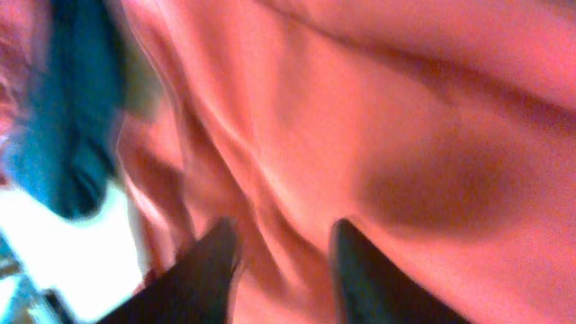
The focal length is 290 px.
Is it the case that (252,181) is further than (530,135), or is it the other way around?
(252,181)

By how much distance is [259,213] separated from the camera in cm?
13.7

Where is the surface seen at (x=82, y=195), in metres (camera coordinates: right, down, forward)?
(-0.156, 0.027, 0.222)

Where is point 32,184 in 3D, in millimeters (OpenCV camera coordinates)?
(-189, 17, 217)

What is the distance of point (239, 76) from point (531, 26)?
10.4cm

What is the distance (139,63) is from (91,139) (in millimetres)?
66

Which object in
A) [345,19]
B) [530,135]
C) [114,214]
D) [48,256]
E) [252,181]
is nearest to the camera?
[530,135]

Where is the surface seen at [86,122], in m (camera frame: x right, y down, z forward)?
(-0.140, -0.027, 0.204)

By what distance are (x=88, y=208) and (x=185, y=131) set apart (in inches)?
5.19

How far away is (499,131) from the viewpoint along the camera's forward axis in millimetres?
96

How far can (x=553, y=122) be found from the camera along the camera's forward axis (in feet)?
0.289

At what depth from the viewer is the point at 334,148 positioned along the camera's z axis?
11.2cm

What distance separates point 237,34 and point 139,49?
105 mm

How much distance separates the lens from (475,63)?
0.096 metres

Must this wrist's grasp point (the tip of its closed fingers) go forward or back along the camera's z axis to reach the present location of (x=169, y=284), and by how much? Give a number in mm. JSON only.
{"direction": "back", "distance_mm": 39}

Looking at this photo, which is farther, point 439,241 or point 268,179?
point 268,179

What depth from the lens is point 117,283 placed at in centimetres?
30.7

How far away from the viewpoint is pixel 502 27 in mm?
90

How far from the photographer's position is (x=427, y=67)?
9.8 centimetres

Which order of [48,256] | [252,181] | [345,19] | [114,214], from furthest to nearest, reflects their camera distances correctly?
1. [48,256]
2. [114,214]
3. [252,181]
4. [345,19]

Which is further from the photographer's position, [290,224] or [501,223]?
[290,224]

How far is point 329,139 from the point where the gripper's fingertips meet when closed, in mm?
50

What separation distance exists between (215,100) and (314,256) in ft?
0.275

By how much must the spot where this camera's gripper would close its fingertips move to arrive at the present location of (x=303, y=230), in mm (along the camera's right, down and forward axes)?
(8, -5, 30)

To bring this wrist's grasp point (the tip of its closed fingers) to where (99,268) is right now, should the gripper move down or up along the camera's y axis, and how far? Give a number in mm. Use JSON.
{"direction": "down", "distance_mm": 87}

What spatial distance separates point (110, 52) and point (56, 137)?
68mm

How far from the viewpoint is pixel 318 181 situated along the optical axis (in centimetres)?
11.7
